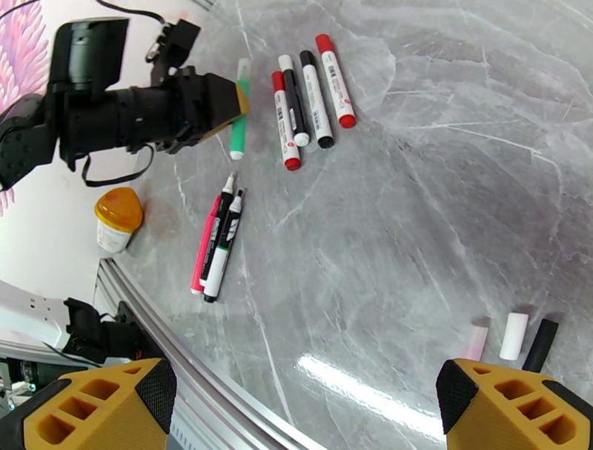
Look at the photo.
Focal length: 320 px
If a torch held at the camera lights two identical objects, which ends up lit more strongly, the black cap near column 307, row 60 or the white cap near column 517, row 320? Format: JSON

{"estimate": "the white cap"}

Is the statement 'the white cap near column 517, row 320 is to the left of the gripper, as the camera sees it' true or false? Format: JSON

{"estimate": "false"}

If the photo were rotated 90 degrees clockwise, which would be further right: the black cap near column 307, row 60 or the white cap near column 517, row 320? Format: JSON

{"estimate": "the black cap"}

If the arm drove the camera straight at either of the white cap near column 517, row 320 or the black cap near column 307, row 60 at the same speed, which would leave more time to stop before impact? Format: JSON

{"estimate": "the black cap"}

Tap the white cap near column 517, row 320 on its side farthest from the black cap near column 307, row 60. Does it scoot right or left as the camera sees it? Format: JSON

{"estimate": "left"}

